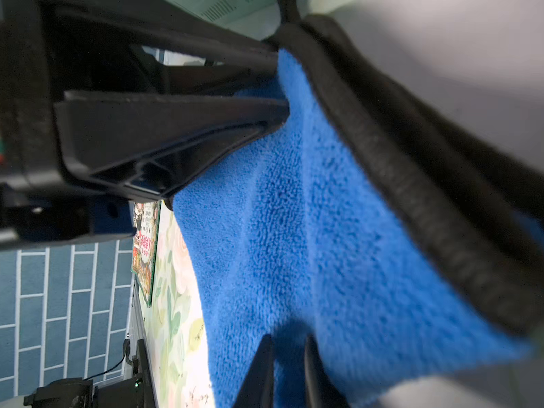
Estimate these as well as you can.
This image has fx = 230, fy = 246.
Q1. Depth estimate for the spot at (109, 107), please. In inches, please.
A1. Roughly 3.0 inches.

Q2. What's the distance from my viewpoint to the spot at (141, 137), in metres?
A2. Roughly 0.078 metres.

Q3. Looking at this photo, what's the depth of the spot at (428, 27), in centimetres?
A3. Roughly 7.3 centimetres.

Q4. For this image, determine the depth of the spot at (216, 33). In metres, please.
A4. Roughly 0.093 metres.

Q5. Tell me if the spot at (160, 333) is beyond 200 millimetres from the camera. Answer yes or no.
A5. Yes.

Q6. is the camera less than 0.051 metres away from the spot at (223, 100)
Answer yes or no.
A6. No.

